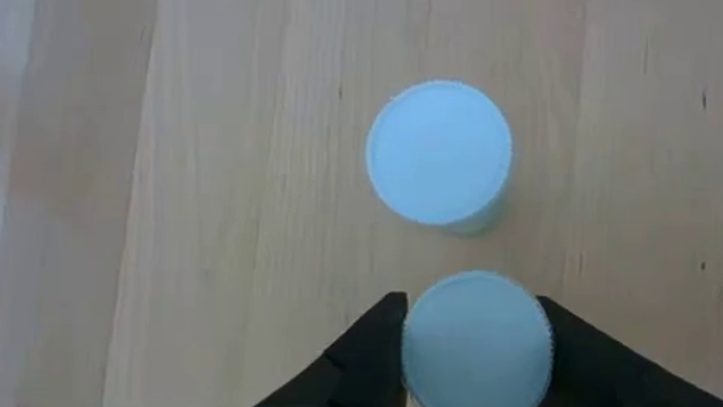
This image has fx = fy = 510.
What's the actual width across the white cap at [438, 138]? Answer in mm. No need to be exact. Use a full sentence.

The estimated width of the white cap at [438, 138] is 26 millimetres.

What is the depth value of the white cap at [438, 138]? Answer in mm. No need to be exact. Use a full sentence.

From the lens, the white cap at [438, 138] is about 91 millimetres away.

